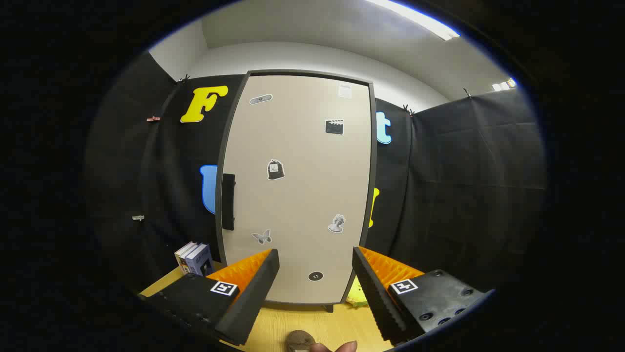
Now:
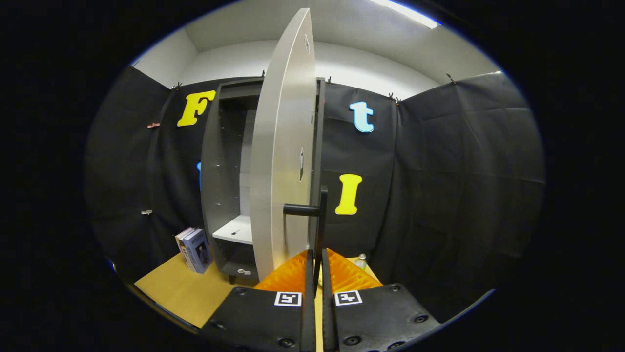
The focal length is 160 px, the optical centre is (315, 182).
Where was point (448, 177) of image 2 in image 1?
[462, 189]
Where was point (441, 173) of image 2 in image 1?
[455, 185]
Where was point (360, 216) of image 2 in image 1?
[373, 228]
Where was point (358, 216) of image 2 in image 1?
[372, 229]
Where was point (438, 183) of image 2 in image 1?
[452, 195]
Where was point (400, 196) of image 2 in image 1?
[414, 208]
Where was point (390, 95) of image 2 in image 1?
[405, 106]
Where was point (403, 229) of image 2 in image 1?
[415, 240]
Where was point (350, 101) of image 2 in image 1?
hidden
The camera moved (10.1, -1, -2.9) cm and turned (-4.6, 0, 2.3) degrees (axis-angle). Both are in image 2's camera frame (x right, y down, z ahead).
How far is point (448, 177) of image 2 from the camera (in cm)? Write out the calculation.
In image 1: (462, 189)
Lens distortion: too large to triangulate
Estimated depth ≈ 60.5 cm
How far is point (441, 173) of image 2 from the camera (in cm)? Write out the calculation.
In image 1: (455, 185)
Lens distortion: too large to triangulate
Estimated depth ≈ 65.5 cm
